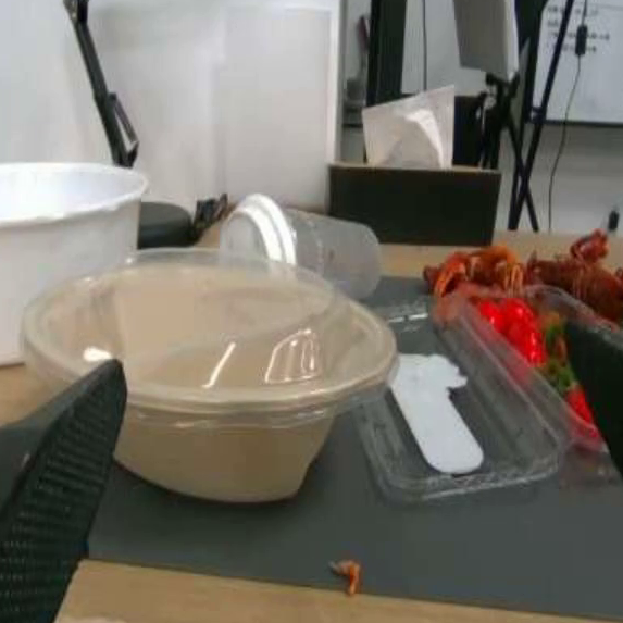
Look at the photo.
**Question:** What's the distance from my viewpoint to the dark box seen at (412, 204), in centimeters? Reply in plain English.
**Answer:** The z-distance from the camera to the dark box seen at (412, 204) is 70.0 centimeters.

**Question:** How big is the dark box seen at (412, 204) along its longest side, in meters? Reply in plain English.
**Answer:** The maximum extent of the dark box seen at (412, 204) is roughly 0.220 meters.

